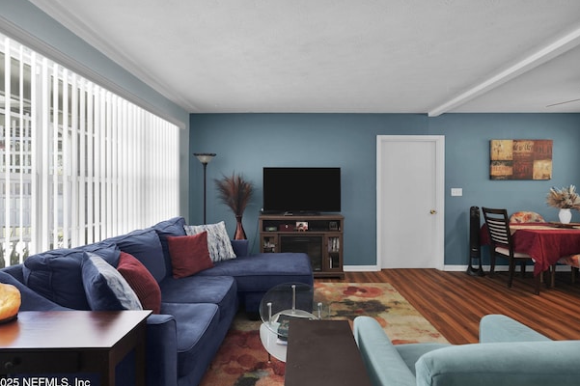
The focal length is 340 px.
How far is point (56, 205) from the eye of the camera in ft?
7.75

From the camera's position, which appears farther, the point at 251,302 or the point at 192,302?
the point at 251,302

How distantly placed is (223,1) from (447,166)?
4313 mm

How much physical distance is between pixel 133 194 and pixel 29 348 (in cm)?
249

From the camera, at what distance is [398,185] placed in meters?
5.36

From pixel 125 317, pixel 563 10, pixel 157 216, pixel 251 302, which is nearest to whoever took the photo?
pixel 125 317

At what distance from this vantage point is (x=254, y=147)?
17.3ft

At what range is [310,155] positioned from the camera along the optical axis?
5280mm

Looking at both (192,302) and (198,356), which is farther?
(192,302)

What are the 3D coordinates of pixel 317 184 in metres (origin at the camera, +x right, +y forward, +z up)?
(0.41, 5.11, 0.12)

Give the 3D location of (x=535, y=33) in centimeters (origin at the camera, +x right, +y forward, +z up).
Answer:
(185, 257, 120)

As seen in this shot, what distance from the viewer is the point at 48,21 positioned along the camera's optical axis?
2232mm

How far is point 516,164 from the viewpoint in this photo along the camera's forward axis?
17.1 ft

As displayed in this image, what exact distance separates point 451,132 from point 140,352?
204 inches

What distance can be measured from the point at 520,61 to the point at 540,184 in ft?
9.72

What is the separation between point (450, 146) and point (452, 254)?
1.68 metres

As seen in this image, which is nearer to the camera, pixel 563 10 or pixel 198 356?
pixel 198 356

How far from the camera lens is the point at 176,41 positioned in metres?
2.75

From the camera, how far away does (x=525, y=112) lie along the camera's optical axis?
17.1 feet

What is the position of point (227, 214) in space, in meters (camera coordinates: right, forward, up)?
(-0.97, 5.29, -0.34)

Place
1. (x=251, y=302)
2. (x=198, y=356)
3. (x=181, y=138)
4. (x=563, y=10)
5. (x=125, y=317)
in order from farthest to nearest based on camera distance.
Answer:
(x=181, y=138), (x=251, y=302), (x=563, y=10), (x=198, y=356), (x=125, y=317)

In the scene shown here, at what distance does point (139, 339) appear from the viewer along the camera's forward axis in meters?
1.56

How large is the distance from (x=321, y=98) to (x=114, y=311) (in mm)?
3570
